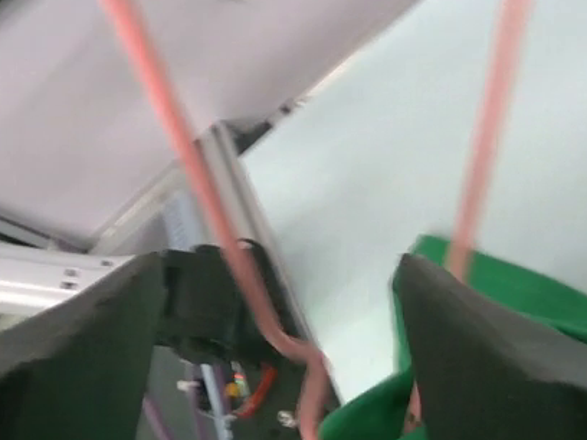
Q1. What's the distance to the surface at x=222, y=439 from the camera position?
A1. Roughly 21.4 in

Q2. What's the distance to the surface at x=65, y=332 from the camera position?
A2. Roughly 3.7 in

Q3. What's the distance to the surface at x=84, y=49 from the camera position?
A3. Roughly 24.3 in

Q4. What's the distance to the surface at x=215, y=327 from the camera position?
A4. Roughly 17.8 in

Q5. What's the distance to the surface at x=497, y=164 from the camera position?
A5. Roughly 19.2 in

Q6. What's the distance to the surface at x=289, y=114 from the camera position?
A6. Roughly 27.0 in

